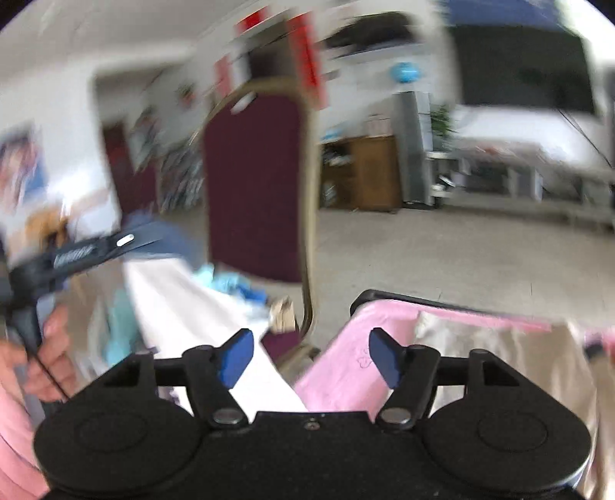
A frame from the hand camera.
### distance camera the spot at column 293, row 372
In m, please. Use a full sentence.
The spot at column 293, row 372 lies at roughly 0.50 metres from the camera.

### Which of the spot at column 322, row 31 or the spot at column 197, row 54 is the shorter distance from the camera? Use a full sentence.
When the spot at column 322, row 31 and the spot at column 197, row 54 are compared by distance to the camera, the closer is the spot at column 322, row 31.

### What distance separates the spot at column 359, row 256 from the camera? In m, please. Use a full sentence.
Looking through the camera, the spot at column 359, row 256 is about 1.74 metres away.

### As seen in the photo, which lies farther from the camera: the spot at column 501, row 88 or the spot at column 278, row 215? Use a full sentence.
Of the pair the spot at column 501, row 88 and the spot at column 278, row 215, the one farther out is the spot at column 501, row 88.

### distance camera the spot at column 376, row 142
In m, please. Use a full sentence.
The distance from the camera to the spot at column 376, row 142 is 2.08 metres.

